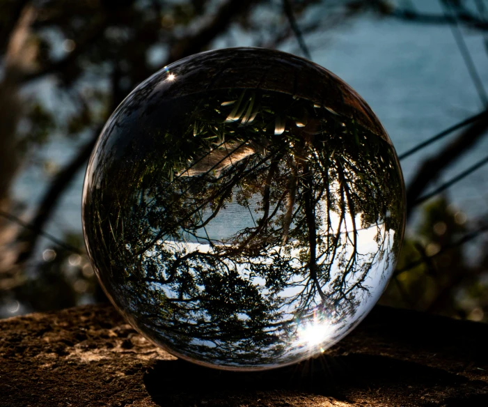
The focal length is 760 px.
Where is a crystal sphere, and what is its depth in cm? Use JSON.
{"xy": [244, 210], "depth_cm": 18.1}
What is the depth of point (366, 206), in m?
0.192
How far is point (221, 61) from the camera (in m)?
0.201
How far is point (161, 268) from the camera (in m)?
0.189
